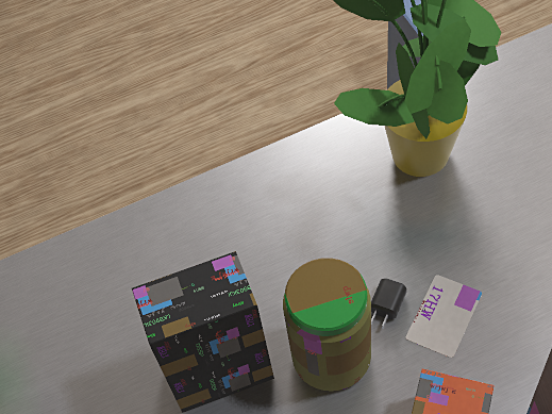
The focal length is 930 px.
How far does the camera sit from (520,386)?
37.10 inches

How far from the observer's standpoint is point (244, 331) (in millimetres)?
863

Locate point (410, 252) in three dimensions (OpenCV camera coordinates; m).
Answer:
(0.150, 0.051, 1.040)

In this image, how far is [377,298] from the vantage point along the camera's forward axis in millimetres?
989

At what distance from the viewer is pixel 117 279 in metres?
1.056

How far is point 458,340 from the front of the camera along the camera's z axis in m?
0.976

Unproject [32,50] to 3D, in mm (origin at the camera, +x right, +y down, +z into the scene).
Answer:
(-642, -411, 2480)

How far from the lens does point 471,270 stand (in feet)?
3.349

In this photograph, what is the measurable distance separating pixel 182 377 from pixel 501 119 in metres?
0.510

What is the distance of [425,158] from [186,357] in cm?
37.0

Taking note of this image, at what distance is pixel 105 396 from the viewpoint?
3.207 feet

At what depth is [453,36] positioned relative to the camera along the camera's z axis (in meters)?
0.870
